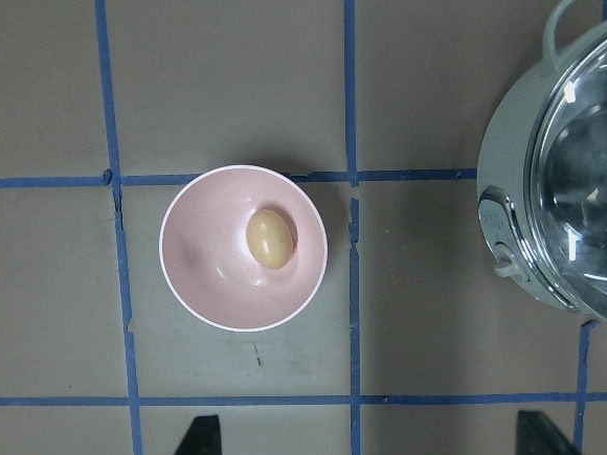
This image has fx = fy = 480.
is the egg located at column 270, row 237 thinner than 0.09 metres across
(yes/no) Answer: yes
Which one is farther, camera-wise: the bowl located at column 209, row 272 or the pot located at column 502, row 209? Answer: the bowl
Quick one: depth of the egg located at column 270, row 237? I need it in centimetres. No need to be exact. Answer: 46 centimetres
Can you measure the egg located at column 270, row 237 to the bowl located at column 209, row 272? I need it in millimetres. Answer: 77 millimetres
